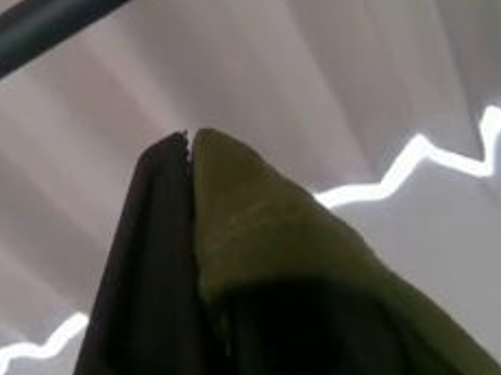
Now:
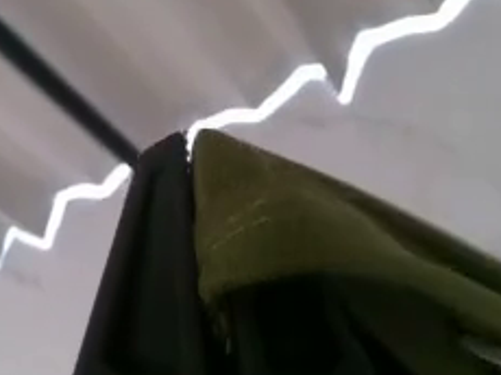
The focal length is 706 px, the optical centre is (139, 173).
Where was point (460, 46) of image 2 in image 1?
[405, 219]
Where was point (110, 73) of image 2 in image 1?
[52, 238]
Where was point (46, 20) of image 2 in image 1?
out of view
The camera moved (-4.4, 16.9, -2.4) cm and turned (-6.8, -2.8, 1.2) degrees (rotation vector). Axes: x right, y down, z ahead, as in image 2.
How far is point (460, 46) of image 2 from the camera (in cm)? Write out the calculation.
Same point in image 1: (405, 219)
Lens distortion: small
Corrected for the turn = (405, 219) rotated by (6.8, 2.8, -1.2) degrees = (445, 129)
Shift in y = 129 - 46 = 83 px
Pixels from centre = 129 - 173 = -44 px
Depth = (focal length × move down - pixels from centre × move ahead) / shift = (706 × 16.9 - (-44) × (-2.4)) / 83 = (11931.4 - 105.6) / 83 = 11825.8 / 83 = 142.5 cm
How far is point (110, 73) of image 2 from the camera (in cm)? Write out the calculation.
Same point in image 1: (52, 238)
Lens distortion: small
Corrected for the turn = (52, 238) rotated by (6.8, 2.8, -1.2) degrees = (88, 155)
Shift in y = 155 - 73 = 82 px
Pixels from centre = 155 - 173 = -18 px
Depth = (focal length × move down - pixels from centre × move ahead) / shift = (706 × 16.9 - (-18) × (-2.4)) / 82 = (11931.4 - 43.2) / 82 = 11888.2 / 82 = 145.0 cm
